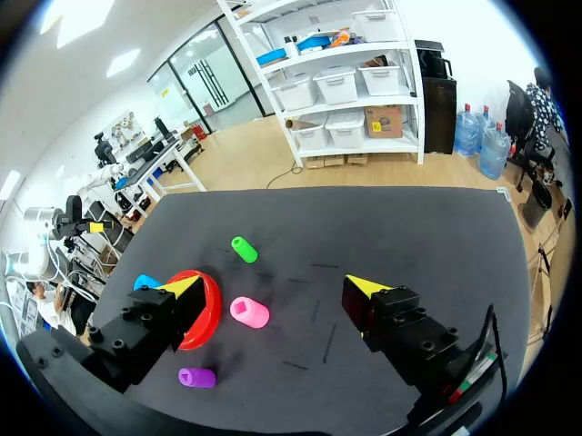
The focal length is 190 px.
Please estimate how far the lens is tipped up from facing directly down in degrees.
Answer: 45
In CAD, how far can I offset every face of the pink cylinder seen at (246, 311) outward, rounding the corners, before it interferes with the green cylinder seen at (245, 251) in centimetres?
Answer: 9.0
